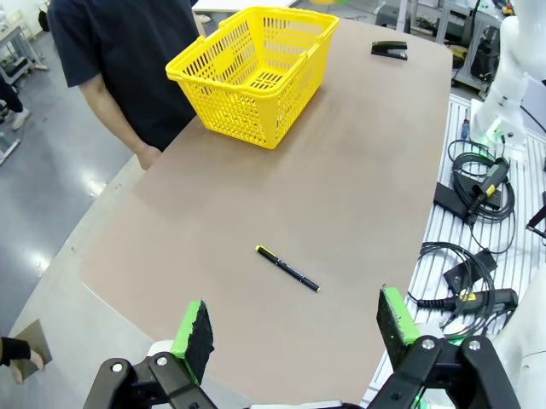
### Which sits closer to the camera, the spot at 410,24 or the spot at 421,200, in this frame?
spot at 421,200

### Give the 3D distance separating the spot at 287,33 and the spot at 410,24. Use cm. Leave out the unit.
271.5

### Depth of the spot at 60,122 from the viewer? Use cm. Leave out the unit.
238.9

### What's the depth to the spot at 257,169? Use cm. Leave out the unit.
64.0

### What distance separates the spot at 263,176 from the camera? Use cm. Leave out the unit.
63.0

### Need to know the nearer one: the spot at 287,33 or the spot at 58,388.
spot at 287,33

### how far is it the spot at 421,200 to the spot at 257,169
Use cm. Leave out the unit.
34.5

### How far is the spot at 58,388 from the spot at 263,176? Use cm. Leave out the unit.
161.9

